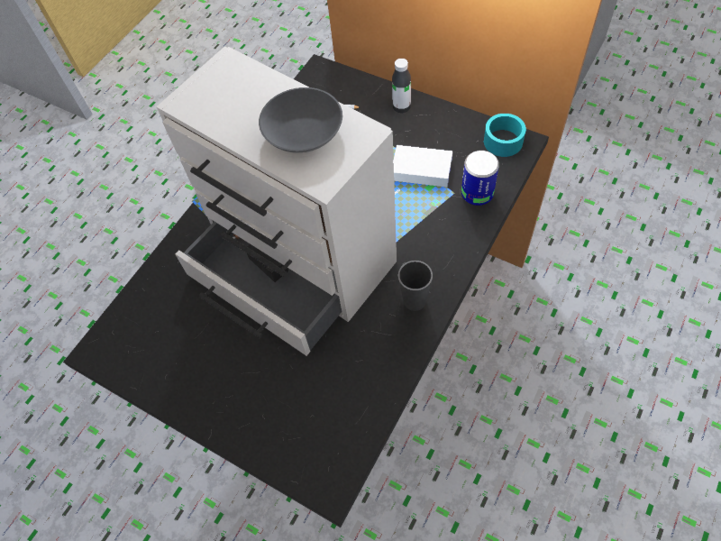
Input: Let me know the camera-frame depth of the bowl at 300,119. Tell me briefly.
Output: I'd estimate 1.10 m.
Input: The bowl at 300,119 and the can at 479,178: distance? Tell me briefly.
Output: ~0.48 m
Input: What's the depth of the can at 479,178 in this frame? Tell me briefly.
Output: Maybe 1.41 m.
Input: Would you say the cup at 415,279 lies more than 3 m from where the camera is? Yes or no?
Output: No.
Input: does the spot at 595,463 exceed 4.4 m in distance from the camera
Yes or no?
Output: No.
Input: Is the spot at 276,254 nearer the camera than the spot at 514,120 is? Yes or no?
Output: Yes.
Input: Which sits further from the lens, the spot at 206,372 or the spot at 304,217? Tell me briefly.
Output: The spot at 206,372 is the more distant one.
